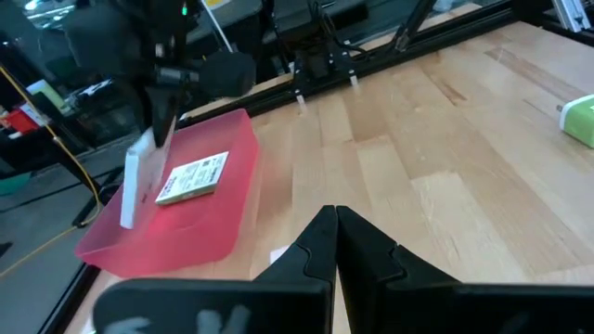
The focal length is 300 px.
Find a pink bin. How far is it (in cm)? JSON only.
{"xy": [184, 236], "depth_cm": 31.3}
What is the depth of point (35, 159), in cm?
365.5
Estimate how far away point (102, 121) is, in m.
3.407
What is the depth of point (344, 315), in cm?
24.4
